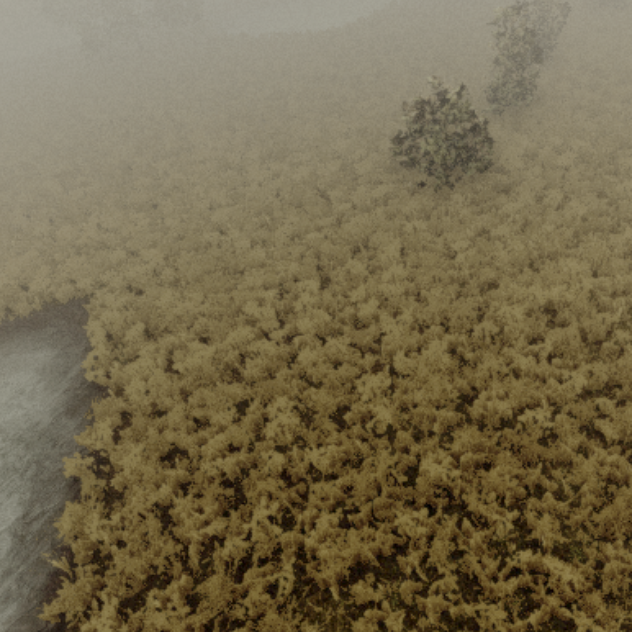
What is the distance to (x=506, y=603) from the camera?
266 inches

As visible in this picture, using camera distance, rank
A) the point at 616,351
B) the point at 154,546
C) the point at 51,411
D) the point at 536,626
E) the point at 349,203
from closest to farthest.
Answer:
the point at 536,626, the point at 154,546, the point at 616,351, the point at 51,411, the point at 349,203

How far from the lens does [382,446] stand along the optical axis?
28.5 ft

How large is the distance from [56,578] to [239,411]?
377cm

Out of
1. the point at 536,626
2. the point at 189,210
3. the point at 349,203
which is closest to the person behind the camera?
the point at 536,626

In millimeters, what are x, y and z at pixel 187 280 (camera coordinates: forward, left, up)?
(14905, 3418, 999)

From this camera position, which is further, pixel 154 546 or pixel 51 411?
pixel 51 411

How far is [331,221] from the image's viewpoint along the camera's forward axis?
1532 centimetres

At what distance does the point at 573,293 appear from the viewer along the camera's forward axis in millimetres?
10251

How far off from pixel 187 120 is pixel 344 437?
22231 mm

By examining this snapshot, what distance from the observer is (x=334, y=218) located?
15.6 m

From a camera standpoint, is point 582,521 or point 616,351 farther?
point 616,351

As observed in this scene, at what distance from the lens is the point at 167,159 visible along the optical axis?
22.9 metres

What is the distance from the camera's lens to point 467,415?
30.3ft

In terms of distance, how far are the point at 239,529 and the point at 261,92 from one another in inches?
994

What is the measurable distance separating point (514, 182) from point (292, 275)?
24.4 feet

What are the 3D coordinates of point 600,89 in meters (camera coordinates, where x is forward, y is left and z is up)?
(19.28, -11.34, 9.08)

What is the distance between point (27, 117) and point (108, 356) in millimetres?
28020

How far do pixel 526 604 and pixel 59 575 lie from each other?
23.0 ft

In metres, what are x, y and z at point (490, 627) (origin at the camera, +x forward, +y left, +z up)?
(6.47, -2.20, -3.89)

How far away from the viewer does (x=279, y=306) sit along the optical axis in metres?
12.7

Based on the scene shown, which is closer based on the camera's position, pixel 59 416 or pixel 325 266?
pixel 59 416
